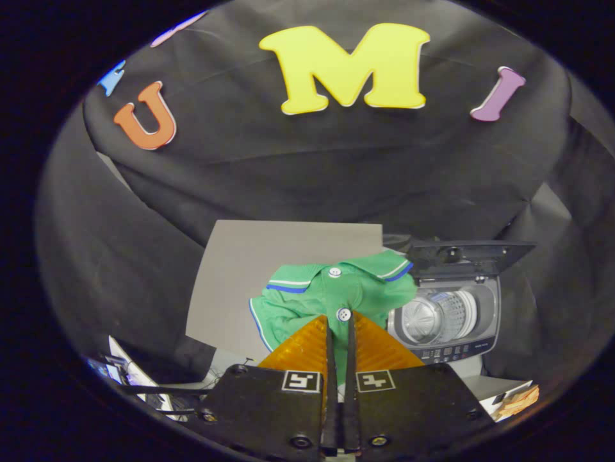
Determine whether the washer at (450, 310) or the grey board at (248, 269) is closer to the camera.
grey board
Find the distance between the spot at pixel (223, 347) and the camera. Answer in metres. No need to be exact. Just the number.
0.29
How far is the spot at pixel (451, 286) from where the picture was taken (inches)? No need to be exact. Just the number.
19
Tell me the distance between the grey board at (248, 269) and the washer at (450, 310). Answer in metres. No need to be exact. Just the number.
0.62
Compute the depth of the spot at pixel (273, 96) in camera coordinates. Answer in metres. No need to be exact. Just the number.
0.40
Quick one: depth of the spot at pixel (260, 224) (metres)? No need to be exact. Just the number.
0.40
